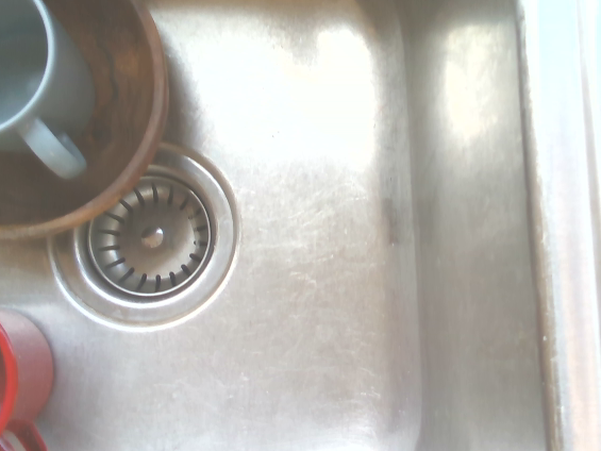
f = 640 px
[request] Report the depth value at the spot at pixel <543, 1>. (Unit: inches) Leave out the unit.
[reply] 8.1
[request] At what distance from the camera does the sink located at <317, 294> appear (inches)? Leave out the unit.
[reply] 15.6
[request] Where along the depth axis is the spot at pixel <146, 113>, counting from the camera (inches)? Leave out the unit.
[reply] 15.3
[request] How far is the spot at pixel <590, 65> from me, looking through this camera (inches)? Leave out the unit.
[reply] 7.9
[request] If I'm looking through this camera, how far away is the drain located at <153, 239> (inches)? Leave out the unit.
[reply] 15.8
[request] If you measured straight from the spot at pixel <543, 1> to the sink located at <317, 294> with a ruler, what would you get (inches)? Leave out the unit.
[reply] 9.1
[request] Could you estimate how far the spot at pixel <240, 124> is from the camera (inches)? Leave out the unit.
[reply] 15.9
